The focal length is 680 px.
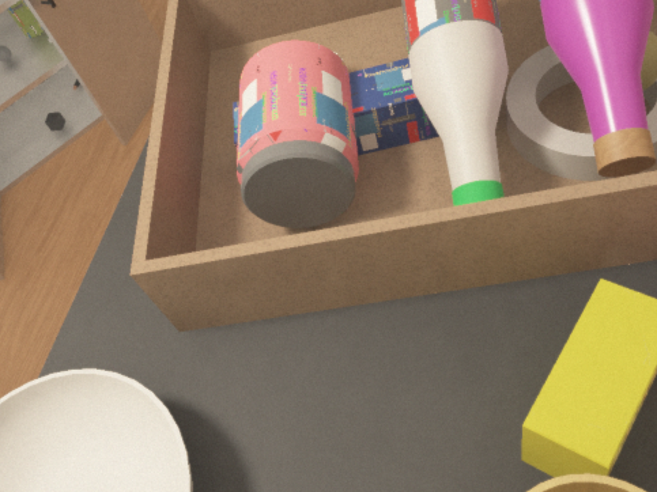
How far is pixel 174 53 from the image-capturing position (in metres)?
0.526

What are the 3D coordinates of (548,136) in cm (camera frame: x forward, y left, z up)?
(45.2, -14.4, 7.2)

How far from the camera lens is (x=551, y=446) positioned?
32.3 centimetres

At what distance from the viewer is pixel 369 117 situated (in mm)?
482

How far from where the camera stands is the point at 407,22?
0.448m

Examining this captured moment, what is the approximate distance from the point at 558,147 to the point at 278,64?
0.193m

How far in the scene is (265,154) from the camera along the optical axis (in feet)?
1.396

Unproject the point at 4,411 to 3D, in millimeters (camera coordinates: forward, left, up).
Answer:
(411, 203, -103)

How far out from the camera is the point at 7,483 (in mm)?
411

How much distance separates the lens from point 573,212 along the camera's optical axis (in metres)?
0.373

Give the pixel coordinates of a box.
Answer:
(599, 382)

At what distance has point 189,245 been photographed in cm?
48.6
